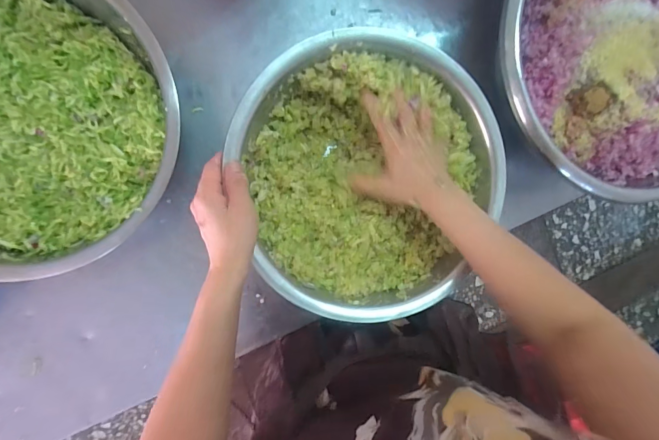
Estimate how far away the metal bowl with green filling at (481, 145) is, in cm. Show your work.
Edge pixels: (360, 25), (360, 323)
True size ≈ 39.4 cm
Size in the image = 323 - 25 = 298 px
Focal length ≈ 340 px
Distance from the camera = focal length × true size / size in the image = 340 × 39.4 / 298 = 45.0 cm
